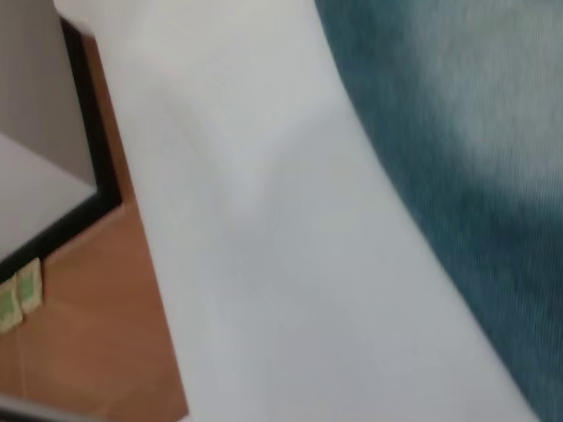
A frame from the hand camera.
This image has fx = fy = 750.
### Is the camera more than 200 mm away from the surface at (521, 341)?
Yep.

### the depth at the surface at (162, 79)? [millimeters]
About 427 mm.

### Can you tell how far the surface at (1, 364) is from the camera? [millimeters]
About 1510 mm.

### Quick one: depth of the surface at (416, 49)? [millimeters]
About 334 mm.

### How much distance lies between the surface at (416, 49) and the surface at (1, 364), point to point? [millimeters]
About 1377 mm.

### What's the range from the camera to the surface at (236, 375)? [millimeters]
About 314 mm.

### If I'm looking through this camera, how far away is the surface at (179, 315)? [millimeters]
About 346 mm.

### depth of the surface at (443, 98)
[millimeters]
About 316 mm.

